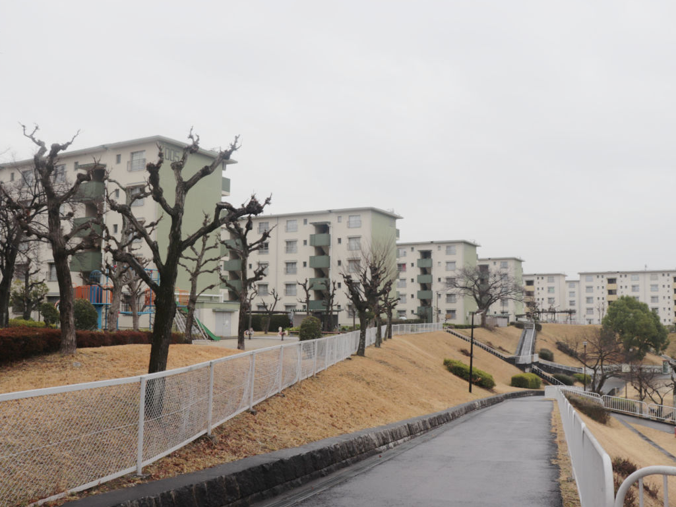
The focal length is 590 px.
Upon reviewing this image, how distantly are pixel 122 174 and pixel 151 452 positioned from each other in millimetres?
40519

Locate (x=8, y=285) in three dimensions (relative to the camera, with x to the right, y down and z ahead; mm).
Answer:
(-13570, 1306, 24975)

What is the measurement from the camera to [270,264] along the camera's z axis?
7014cm

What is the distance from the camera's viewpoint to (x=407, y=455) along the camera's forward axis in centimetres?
1297

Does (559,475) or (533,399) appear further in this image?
(533,399)

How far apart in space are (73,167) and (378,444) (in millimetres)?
43118

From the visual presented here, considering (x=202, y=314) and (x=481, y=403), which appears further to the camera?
(x=202, y=314)

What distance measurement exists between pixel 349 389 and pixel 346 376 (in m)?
2.63

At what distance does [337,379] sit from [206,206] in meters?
29.4

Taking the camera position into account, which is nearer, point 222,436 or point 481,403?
point 222,436

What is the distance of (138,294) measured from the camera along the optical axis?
3494 cm

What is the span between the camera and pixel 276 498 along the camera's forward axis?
29.1 feet

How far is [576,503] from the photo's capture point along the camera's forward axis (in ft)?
26.8

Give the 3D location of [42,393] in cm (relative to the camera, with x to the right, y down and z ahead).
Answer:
(-319, 152, 654)

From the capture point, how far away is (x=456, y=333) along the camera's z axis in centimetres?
6542

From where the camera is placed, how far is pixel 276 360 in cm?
1540

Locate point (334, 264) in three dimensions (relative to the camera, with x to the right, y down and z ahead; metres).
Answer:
(-0.43, 1.28, 67.81)

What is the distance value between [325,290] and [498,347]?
21.9 m

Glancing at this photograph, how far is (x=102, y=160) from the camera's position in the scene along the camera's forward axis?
46.8 m

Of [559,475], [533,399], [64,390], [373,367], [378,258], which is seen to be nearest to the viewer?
[64,390]

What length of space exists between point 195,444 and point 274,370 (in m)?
5.34

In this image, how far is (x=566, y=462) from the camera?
11.8 meters

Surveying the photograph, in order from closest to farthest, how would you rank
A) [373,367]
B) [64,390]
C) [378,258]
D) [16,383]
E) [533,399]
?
[64,390] < [16,383] < [373,367] < [533,399] < [378,258]
